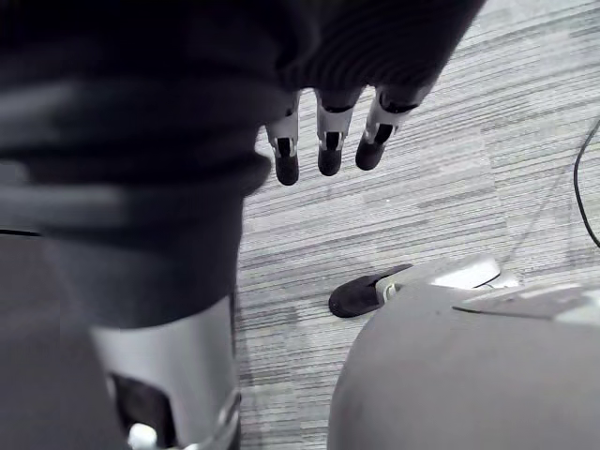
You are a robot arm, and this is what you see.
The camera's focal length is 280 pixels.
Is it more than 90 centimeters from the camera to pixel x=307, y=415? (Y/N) N
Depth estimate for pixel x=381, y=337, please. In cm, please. 12.5
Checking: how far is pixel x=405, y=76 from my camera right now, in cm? 6.5
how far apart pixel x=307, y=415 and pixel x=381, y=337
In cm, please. 55.2
